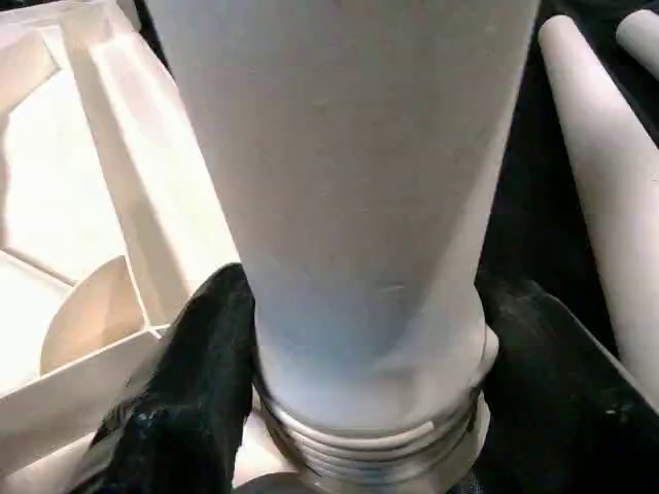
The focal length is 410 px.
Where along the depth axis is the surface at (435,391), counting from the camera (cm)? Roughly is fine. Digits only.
7
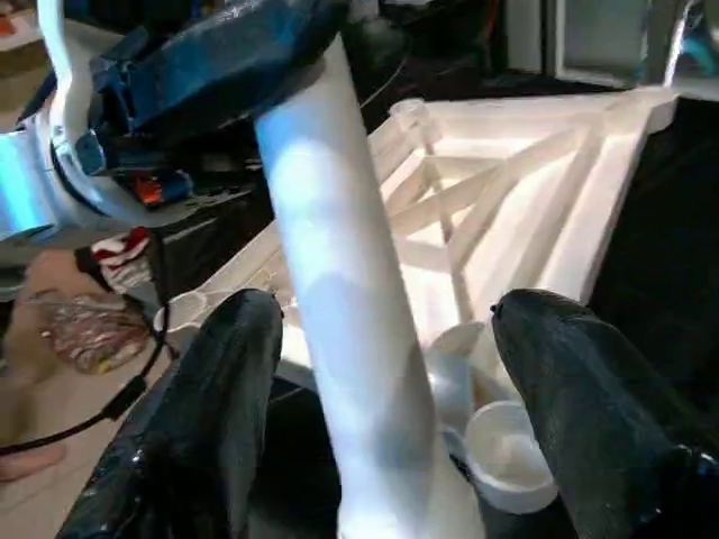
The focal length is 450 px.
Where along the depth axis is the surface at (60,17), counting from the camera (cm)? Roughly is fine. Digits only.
16
